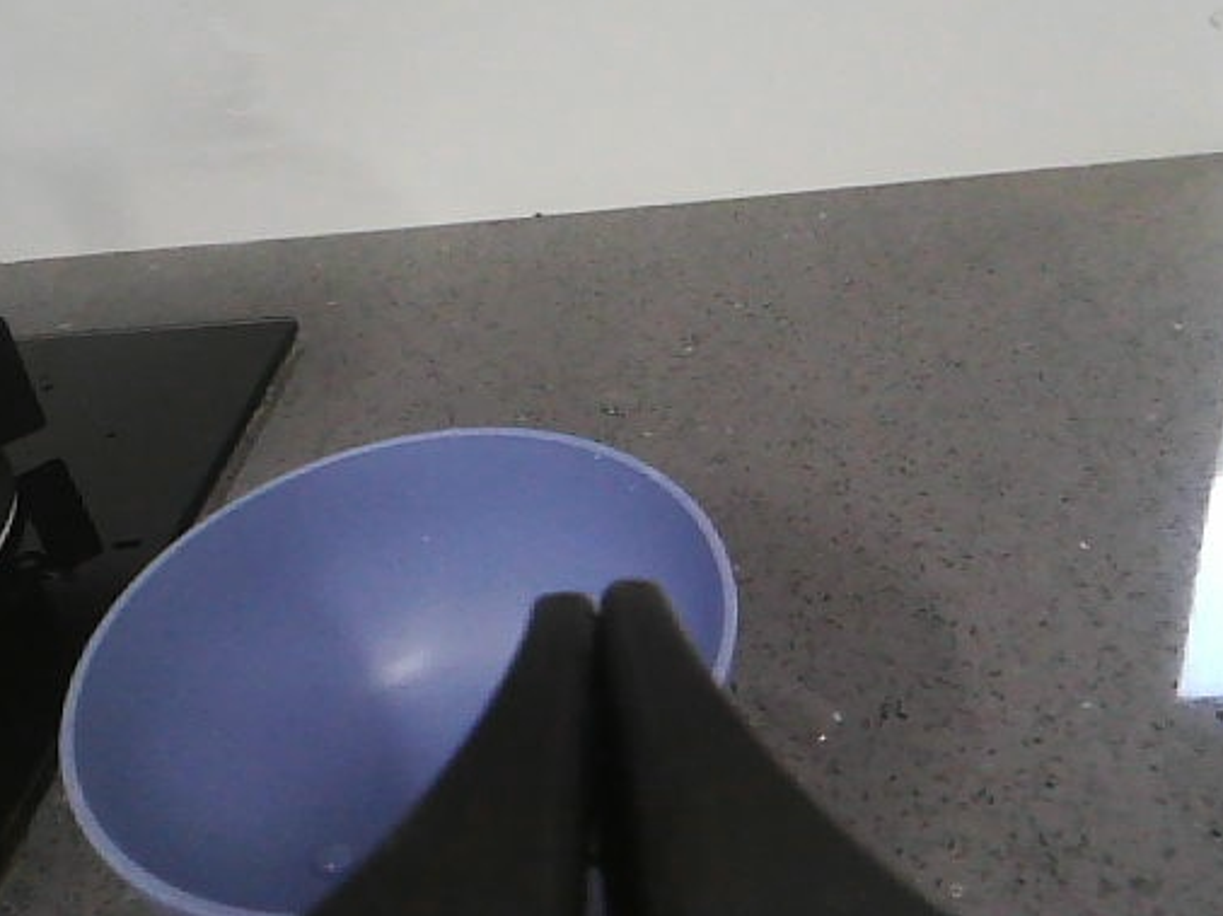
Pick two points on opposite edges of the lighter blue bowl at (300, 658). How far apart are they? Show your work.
True size ≈ 14.8 cm
Edge pixels: (81, 821), (668, 481)
Size in the image = √((668 − 81)² + (821 − 481)²) = 678 px
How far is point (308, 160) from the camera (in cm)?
62.2
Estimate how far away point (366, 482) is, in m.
0.33
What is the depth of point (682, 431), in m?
0.45
